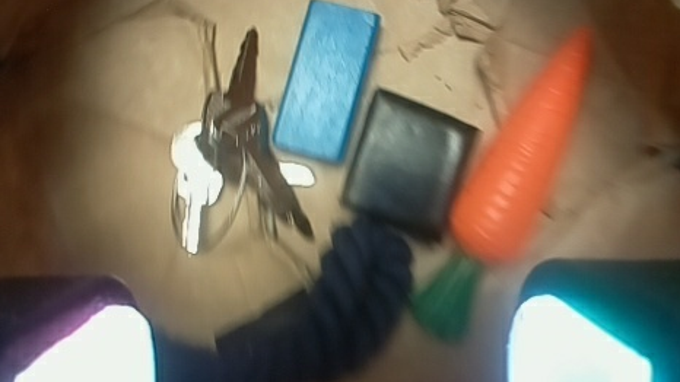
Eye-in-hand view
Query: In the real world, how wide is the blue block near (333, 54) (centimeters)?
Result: 2.8 cm
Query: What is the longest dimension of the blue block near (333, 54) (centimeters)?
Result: 5.9 cm
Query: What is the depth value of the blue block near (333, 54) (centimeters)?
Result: 18.6 cm
